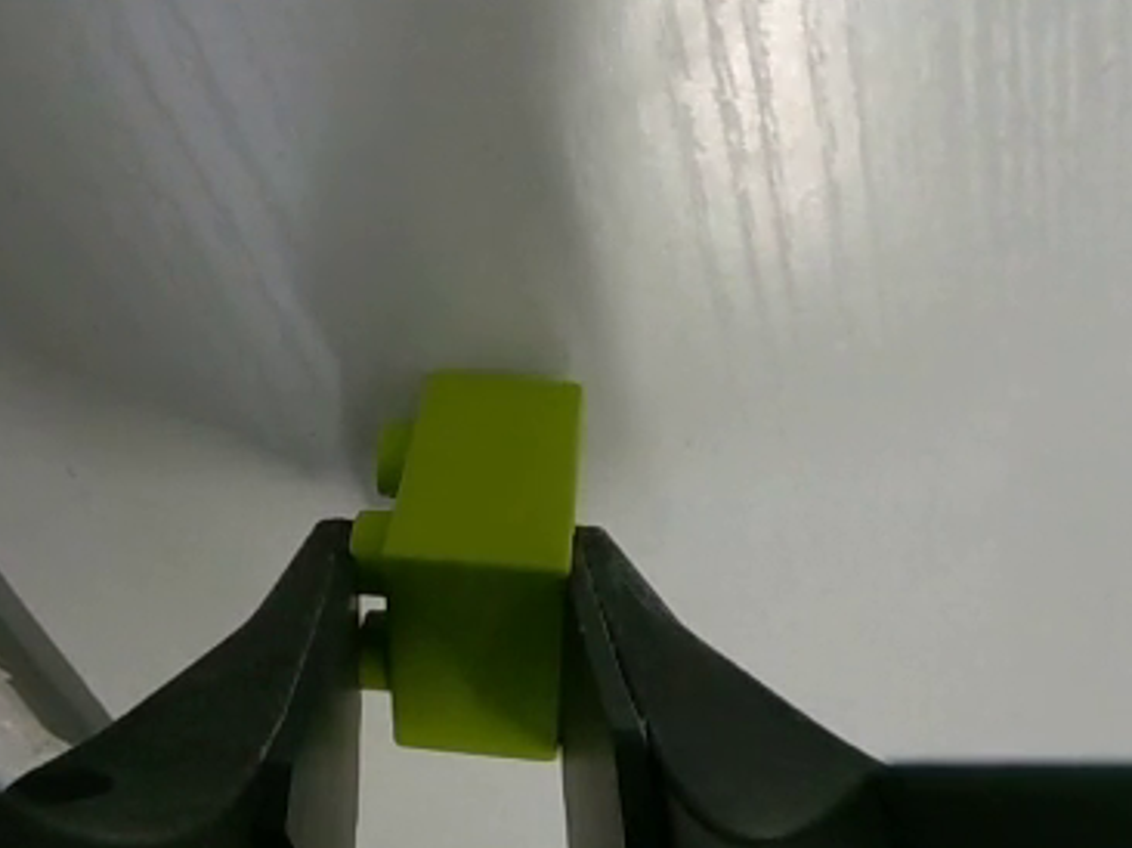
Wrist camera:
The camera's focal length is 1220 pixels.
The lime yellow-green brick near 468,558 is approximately 2.3 centimetres in width.
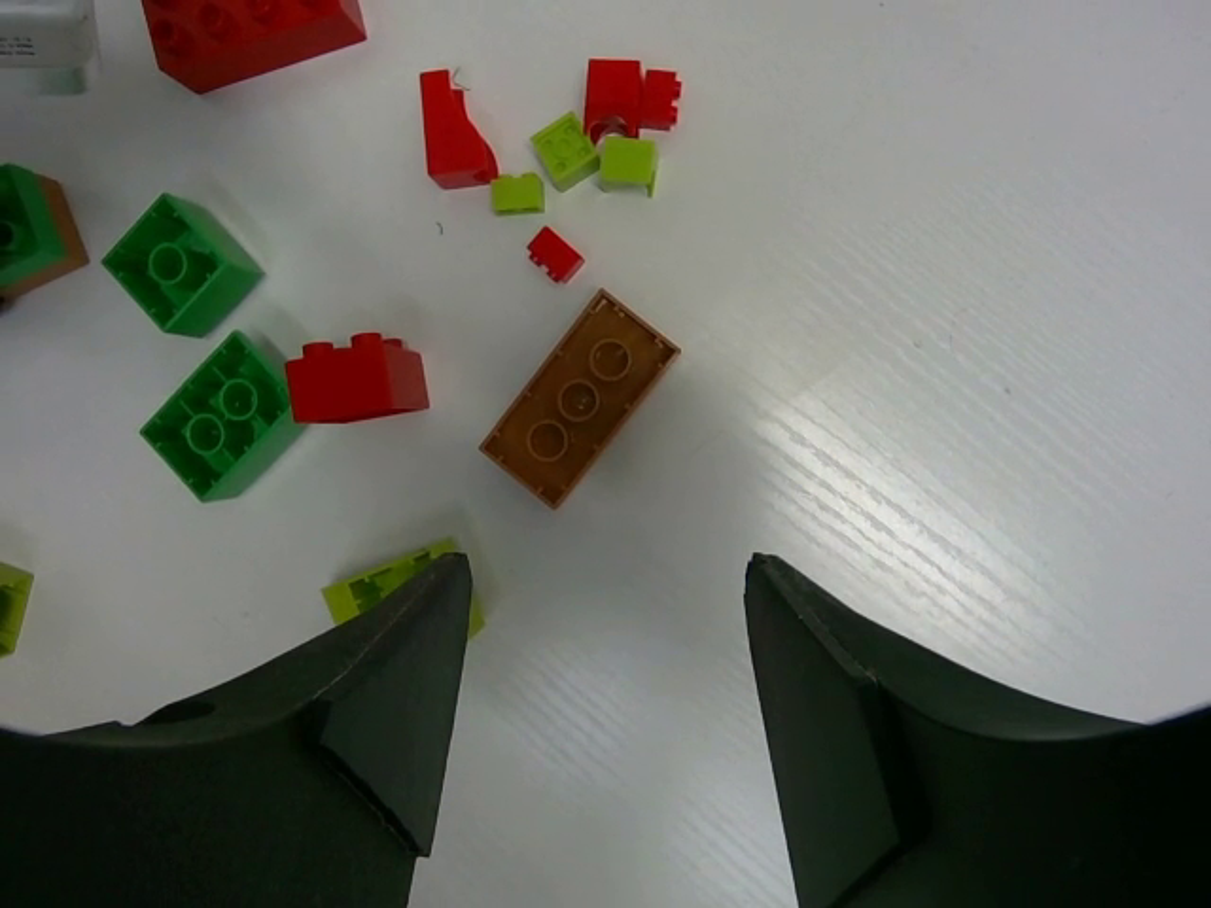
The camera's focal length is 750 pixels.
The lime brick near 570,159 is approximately 1.5 centimetres in width.
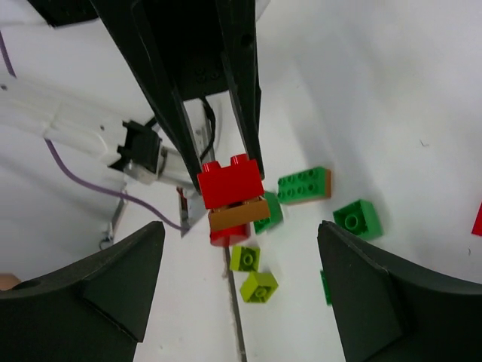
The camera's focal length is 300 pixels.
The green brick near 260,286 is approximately 4.0 centimetres in width.
